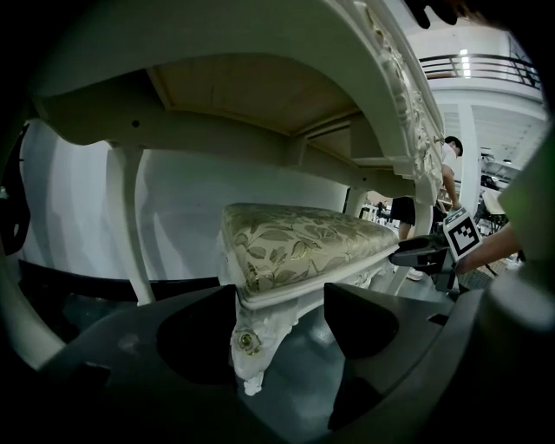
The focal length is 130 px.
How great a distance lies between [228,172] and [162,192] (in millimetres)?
212

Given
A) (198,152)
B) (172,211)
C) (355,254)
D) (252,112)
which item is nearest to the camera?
(355,254)

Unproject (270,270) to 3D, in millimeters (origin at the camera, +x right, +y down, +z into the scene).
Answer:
(-7, 35, 94)

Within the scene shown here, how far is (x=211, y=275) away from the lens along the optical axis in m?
0.46

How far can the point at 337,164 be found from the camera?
501 mm

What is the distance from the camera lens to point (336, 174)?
526 mm

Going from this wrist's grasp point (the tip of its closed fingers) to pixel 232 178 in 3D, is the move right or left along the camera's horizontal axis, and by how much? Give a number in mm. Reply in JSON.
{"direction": "left", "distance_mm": 159}

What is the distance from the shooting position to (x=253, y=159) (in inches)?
14.50

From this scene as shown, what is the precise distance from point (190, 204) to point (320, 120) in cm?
42.2

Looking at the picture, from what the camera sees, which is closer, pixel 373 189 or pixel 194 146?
pixel 194 146

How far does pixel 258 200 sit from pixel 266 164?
0.13 m

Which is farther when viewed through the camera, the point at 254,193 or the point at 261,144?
the point at 254,193

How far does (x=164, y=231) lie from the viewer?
34.0 centimetres

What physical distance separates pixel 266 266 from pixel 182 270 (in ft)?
1.59

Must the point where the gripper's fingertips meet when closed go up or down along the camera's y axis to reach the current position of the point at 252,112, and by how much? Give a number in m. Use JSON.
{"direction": "up", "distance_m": 0.314}

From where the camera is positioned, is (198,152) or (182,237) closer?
(198,152)

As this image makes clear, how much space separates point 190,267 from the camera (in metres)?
0.41

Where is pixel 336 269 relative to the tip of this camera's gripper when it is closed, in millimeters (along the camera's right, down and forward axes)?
(44, -11, 1)

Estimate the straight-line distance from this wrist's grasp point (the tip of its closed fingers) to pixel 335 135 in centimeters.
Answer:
37.2

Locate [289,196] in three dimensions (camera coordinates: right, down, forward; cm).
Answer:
(3.7, -10.6, 51.2)

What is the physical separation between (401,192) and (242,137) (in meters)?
0.63

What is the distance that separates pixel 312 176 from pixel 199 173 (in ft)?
1.39

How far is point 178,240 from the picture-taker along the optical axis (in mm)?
370

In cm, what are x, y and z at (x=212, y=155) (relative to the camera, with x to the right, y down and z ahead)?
(-20.3, -20.2, 34.2)

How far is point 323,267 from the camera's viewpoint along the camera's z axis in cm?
10.7

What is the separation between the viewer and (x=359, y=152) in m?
0.18

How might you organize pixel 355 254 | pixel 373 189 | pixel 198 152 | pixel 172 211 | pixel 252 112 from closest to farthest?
pixel 355 254, pixel 252 112, pixel 198 152, pixel 172 211, pixel 373 189
